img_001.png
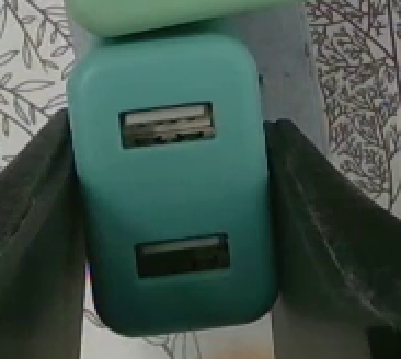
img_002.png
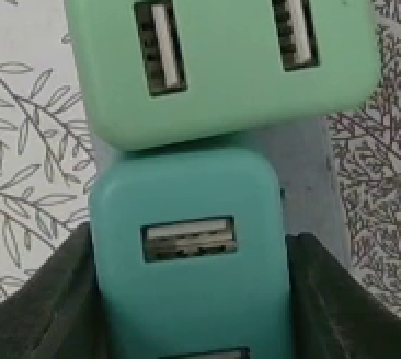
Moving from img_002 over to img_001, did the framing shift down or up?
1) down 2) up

1

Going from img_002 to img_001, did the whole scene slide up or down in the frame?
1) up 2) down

1

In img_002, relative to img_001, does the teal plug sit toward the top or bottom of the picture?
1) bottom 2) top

1

